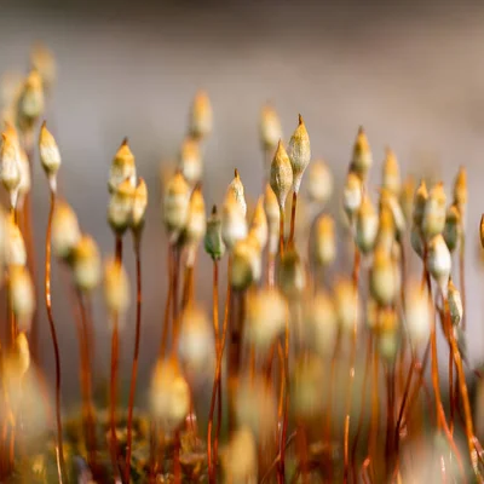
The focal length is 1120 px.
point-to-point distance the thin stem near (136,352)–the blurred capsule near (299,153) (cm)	2.0
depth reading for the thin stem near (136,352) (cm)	8.5
